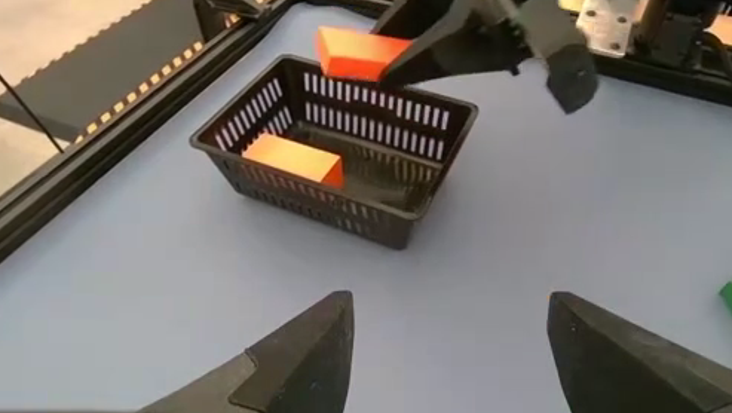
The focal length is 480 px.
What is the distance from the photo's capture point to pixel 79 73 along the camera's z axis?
2.087 m

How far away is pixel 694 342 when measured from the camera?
260 millimetres

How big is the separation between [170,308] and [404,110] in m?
0.202

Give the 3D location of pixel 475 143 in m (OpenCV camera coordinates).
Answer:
(0.089, -0.050, 0.382)

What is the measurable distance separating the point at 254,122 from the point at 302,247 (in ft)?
0.330

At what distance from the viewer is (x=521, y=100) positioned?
0.417m

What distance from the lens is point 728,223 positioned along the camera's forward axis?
1.041 ft

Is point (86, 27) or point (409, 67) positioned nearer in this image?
point (409, 67)

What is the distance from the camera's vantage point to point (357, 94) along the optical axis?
35.9cm

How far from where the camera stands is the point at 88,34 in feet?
7.453

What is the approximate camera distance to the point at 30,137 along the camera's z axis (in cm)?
183.8

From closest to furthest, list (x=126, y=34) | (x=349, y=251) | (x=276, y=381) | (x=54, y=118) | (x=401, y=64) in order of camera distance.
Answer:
1. (x=276, y=381)
2. (x=401, y=64)
3. (x=349, y=251)
4. (x=54, y=118)
5. (x=126, y=34)

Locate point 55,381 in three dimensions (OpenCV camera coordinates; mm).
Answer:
(-166, 94, 267)

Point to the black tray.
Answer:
[336, 147]

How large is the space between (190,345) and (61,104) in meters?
2.021

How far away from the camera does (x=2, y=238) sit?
318 millimetres

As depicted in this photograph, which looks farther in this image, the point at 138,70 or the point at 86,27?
the point at 86,27

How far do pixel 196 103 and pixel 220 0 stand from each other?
0.127 metres
